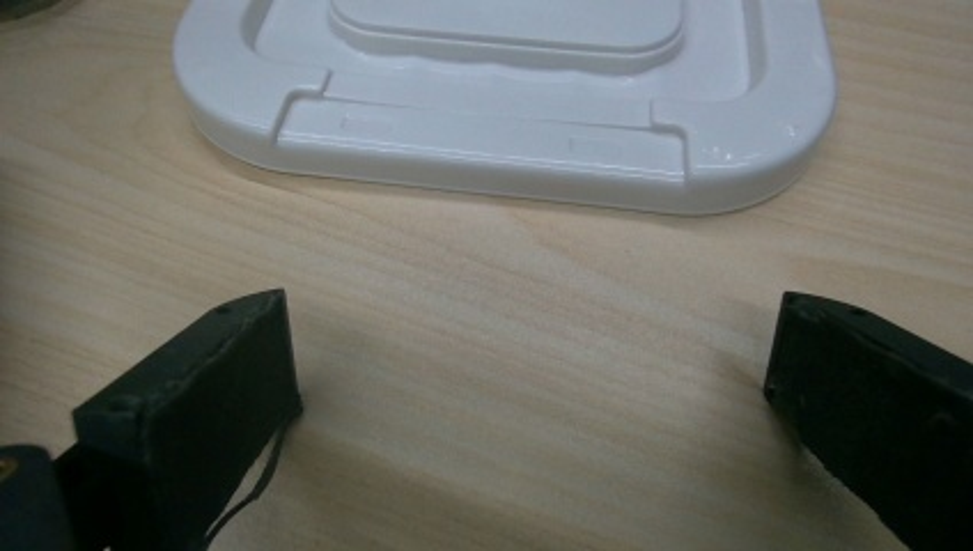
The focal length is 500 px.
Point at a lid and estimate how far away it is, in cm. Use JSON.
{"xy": [517, 104], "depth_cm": 12.6}
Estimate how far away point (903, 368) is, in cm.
6.1
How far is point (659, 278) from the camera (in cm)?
10.9
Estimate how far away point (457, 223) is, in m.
0.116
